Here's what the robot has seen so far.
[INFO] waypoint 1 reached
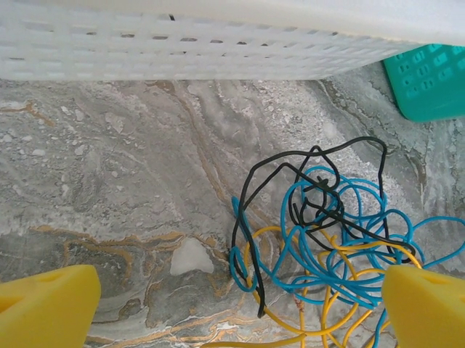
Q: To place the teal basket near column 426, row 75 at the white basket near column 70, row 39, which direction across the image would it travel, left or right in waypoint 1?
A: left
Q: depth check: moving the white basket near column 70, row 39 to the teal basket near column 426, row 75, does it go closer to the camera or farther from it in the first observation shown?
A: farther
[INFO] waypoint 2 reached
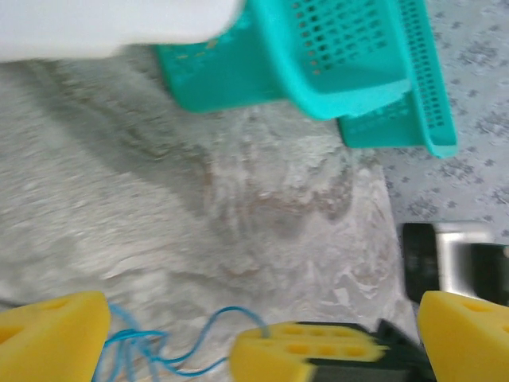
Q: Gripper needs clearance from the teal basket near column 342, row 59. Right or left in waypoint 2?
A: left
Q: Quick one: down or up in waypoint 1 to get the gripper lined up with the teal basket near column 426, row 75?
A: up
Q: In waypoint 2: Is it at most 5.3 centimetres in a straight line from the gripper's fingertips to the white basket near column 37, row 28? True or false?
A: false
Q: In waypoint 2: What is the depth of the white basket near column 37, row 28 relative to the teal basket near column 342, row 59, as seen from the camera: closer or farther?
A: closer
